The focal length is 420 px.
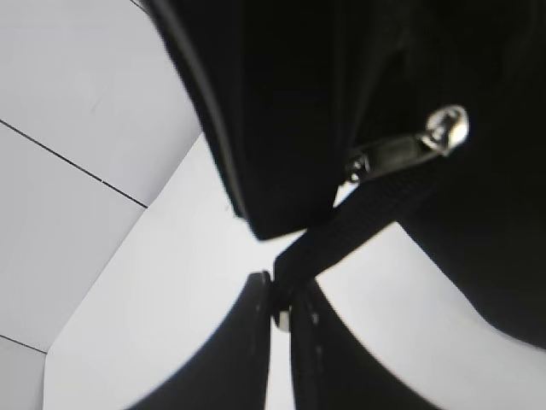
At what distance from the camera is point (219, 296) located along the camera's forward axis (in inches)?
17.92

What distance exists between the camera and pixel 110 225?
2.542 feet

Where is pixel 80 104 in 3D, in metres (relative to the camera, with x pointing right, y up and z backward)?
(-0.320, 0.146, -0.695)

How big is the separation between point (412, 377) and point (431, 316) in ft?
0.124

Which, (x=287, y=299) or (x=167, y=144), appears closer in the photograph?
(x=287, y=299)

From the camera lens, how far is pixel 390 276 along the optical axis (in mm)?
298

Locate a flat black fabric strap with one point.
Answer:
(358,225)

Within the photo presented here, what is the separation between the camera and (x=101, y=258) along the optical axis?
784mm

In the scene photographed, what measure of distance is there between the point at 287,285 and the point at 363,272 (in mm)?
224

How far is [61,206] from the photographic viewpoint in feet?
2.380

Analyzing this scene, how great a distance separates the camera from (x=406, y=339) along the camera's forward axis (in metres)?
0.263

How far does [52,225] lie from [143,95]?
0.897 ft

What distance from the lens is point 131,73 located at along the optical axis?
2.352 ft

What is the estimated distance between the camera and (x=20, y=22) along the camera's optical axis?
630 mm

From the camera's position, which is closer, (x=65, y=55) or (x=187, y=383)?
(x=187, y=383)

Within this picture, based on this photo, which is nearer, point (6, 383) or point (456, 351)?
point (456, 351)

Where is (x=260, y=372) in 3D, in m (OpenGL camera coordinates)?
(-0.003, -0.032, -0.075)
